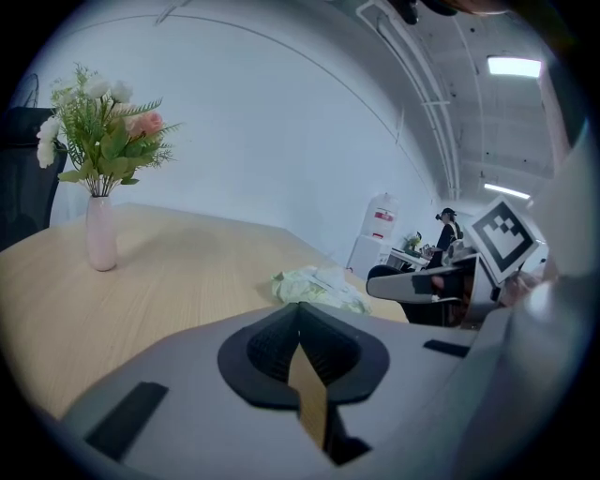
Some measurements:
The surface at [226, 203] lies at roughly 734 millimetres from the camera.
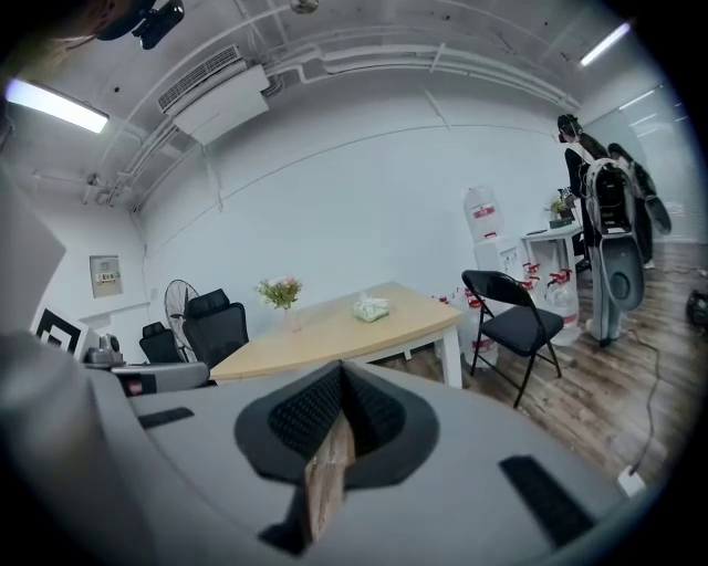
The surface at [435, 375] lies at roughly 1080 millimetres from the camera.
